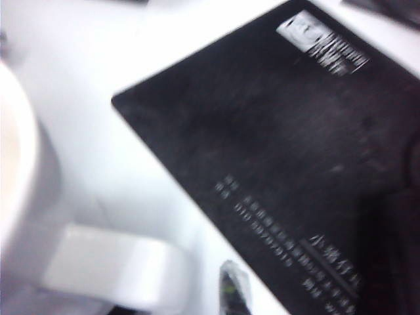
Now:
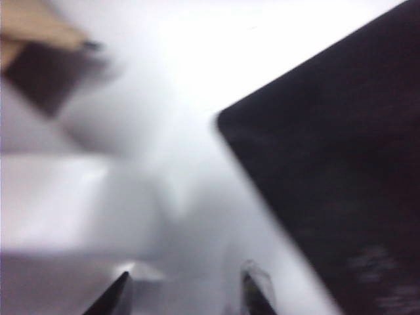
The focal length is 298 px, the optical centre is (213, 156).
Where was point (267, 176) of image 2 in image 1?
[155, 138]
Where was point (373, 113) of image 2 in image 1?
[225, 93]
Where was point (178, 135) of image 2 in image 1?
[78, 112]
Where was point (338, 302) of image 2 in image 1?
[206, 213]
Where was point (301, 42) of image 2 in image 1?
[175, 44]
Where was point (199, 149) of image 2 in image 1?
[99, 122]
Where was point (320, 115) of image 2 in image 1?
[191, 95]
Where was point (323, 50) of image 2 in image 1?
[191, 50]
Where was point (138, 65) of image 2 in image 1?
[35, 54]
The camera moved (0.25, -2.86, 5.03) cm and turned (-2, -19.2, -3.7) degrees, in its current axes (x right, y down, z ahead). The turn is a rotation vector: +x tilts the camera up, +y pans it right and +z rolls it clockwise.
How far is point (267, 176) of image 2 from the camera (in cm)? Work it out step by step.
Match in image 1: (155, 138)
Lens distortion: small
Without the rotation = (155, 138) rotated by (2, 19.2, 3.7) degrees = (257, 127)
Shift in y = 127 - 176 = -49 px
Pixels from centre = 127 - 156 = -29 px
Depth = (focal length · move down - pixels from centre · move ahead) / shift = (298 · (-2.86) - (-29) · 5.03) / (-49) = (-852.28 - (-145.87)) / (-49) = -706.41 / (-49) = 14.4 cm
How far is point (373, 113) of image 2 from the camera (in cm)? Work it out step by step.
Match in image 1: (225, 93)
Lens distortion: small
Without the rotation = (225, 93) rotated by (2, 19.2, 3.7) degrees = (336, 81)
Shift in x = 336 - 373 = -37 px
Pixels from centre = 336 - 213 = 123 px
Depth = (focal length · move right - pixels from centre · move ahead) / shift = (298 · 0.25 - 123 · 5.03) / (-37) = (74.5 - 618.69) / (-37) = -544.19 / (-37) = 14.7 cm
